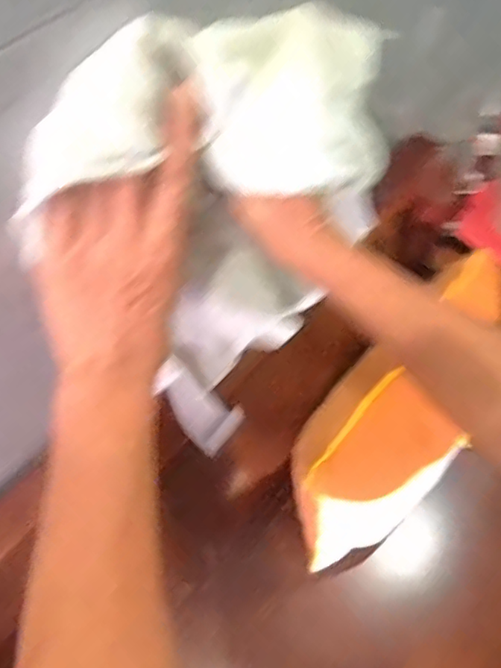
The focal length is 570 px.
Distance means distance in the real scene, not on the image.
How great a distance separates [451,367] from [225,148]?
0.677 ft

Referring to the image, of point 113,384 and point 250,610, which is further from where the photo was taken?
point 250,610

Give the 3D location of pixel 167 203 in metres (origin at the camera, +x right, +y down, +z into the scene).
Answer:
(-0.046, -0.073, 0.320)

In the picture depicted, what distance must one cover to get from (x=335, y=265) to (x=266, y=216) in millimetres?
52

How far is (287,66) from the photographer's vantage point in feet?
1.175

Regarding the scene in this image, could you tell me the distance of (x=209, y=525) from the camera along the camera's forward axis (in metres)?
0.943

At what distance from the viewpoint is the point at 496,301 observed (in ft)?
2.650

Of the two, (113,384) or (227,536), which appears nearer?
(113,384)

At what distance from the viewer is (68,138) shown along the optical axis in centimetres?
27.7

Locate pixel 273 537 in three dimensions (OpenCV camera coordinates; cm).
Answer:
(3.8, 33.0, 94.0)

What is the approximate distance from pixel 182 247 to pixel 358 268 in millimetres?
107

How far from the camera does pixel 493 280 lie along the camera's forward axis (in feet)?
2.652

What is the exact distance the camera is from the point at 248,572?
3.044 feet

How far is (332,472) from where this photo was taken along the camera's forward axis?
1.020 m

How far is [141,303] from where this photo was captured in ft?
1.093

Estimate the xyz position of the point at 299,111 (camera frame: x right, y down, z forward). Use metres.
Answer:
(0.032, -0.144, 0.369)

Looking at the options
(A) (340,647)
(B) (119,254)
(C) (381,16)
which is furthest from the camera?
(C) (381,16)

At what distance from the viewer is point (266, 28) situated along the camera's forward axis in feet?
1.150

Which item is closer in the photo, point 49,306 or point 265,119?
point 49,306

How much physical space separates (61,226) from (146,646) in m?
0.207

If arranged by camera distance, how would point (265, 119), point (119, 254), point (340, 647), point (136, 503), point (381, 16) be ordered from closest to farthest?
1. point (136, 503)
2. point (119, 254)
3. point (265, 119)
4. point (340, 647)
5. point (381, 16)

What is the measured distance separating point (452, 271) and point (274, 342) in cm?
41.4

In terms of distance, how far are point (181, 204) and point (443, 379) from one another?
186 millimetres
